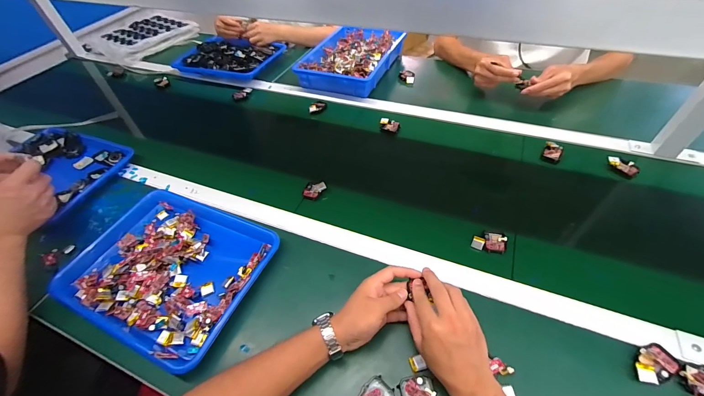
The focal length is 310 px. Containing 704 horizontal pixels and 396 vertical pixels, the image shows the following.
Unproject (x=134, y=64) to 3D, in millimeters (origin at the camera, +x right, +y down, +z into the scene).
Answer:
(-780, -481, 1096)

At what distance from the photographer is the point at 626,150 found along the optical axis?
659 millimetres

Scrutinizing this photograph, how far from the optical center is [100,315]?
0.476 meters

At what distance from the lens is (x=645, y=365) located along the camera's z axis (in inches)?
15.32

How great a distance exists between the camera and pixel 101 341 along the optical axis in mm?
462

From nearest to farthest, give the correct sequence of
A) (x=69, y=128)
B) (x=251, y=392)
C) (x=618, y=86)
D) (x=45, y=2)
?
1. (x=251, y=392)
2. (x=618, y=86)
3. (x=69, y=128)
4. (x=45, y=2)

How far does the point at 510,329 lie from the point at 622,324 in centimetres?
15.1

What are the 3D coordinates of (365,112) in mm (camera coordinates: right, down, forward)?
(35, -219, 782)

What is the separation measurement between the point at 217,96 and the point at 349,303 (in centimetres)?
95.0

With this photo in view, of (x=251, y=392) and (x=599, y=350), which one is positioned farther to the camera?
(x=599, y=350)

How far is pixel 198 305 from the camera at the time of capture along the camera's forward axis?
0.488 metres

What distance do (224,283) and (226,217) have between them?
136 mm

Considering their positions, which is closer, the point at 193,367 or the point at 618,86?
the point at 193,367

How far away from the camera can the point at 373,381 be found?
0.408 m

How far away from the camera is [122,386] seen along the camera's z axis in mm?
627

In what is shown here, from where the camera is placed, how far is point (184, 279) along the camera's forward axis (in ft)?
1.716

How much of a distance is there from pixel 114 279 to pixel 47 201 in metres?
0.176

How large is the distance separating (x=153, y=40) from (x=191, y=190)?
786mm

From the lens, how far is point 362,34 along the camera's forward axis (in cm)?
103.0

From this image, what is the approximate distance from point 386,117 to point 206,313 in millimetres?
571

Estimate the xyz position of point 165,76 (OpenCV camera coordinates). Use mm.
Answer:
(-613, -400, 1003)

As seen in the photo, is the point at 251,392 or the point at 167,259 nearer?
the point at 251,392

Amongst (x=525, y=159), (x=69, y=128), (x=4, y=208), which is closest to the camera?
(x=4, y=208)
